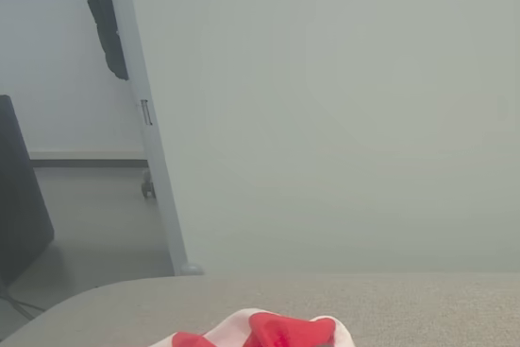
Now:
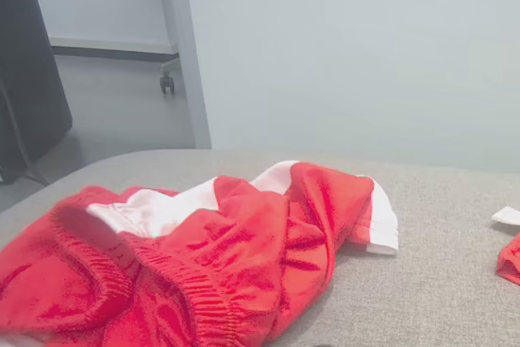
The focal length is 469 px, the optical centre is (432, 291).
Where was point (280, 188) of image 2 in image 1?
[238, 342]
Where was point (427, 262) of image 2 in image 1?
out of view
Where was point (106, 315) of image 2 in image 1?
out of view
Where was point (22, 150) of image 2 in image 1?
out of view
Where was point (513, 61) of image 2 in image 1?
[474, 158]
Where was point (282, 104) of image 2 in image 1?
[255, 215]
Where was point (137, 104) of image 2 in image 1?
[118, 211]
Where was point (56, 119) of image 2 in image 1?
[36, 235]
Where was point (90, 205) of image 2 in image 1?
out of view
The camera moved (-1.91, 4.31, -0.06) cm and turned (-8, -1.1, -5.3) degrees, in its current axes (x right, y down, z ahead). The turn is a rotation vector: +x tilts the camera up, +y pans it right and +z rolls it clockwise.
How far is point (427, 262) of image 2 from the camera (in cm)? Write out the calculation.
In image 1: out of view, so can't triangulate
Depth ≈ 30.2 cm
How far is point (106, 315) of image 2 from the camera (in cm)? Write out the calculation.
In image 1: out of view, so can't triangulate
Depth ≈ 21.6 cm
